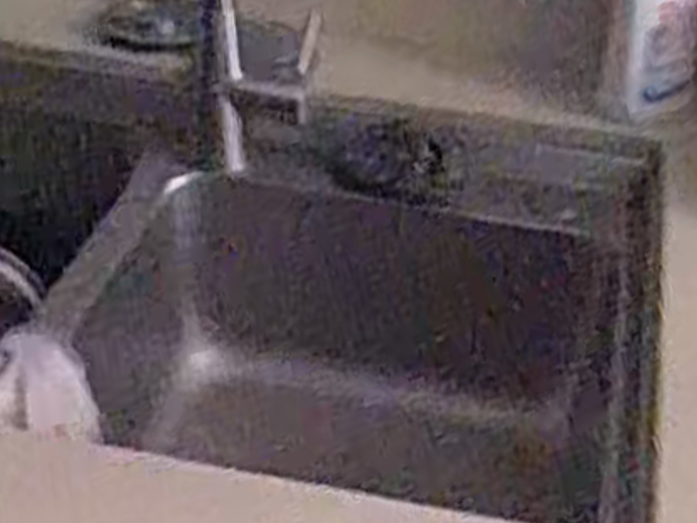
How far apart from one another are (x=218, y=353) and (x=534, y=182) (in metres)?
0.252

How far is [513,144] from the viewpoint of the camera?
2.868ft

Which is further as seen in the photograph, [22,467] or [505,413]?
[505,413]

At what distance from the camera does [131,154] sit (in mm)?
995

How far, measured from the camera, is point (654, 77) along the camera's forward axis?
0.858 meters

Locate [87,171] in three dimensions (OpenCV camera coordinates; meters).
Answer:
(-0.203, -0.070, 1.013)

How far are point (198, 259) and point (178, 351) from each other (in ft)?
0.230

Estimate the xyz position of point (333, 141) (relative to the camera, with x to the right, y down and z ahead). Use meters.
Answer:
(-0.010, -0.081, 0.872)

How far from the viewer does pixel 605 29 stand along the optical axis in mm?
863

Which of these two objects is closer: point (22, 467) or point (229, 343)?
point (22, 467)

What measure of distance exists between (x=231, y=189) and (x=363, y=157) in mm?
93

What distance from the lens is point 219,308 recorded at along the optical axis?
91.4 cm

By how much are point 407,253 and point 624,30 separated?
208 mm

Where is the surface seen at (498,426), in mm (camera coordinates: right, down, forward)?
(105, 115, 903)

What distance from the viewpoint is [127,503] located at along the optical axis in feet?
1.821

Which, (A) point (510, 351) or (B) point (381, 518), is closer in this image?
(B) point (381, 518)

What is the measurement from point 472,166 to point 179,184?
0.199m

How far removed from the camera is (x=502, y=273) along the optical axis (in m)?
0.892

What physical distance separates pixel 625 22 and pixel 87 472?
0.472 metres

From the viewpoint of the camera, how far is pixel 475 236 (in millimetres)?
885

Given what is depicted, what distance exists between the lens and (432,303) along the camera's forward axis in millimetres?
903
